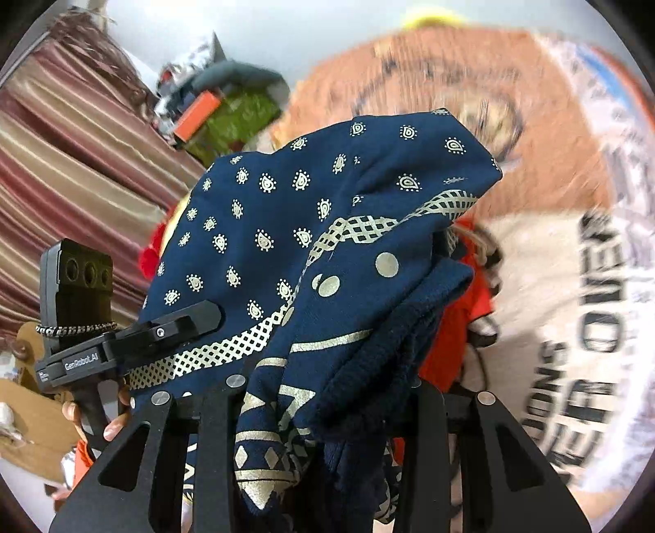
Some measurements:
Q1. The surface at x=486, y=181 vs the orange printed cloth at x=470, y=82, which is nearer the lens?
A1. the surface at x=486, y=181

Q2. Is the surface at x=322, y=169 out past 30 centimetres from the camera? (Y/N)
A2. N

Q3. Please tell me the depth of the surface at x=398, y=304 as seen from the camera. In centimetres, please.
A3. 7.3 centimetres

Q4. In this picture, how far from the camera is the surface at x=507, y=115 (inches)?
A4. 6.6 inches

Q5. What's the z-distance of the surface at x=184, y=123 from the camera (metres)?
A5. 0.952 metres

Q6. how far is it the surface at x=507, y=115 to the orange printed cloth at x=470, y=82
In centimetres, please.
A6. 5.9 centimetres

